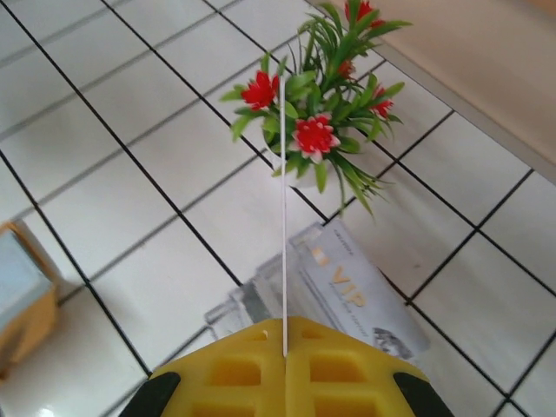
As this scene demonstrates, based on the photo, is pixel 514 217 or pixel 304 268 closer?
pixel 304 268

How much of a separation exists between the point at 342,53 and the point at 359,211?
14.9 cm

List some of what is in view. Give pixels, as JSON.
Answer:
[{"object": "thin pale card", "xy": [284, 218]}]

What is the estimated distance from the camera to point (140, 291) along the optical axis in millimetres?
298

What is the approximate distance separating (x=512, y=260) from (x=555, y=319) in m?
0.056

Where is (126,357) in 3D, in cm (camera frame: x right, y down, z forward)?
(-12.3, 11.8, 27.7)

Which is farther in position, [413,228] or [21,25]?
[21,25]

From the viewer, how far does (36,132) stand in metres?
0.363

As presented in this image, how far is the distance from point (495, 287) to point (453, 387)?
9.4 cm

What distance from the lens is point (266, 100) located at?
235mm

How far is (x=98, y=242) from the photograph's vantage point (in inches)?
12.41

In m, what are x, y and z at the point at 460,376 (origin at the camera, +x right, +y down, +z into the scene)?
(0.147, 0.132, 0.272)

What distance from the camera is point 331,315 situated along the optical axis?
21.7 cm

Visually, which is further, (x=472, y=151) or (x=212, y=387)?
(x=472, y=151)

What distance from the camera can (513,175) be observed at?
344 millimetres

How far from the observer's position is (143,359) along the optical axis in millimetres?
276

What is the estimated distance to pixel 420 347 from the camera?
0.180 meters

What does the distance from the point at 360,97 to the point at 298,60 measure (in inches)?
6.85
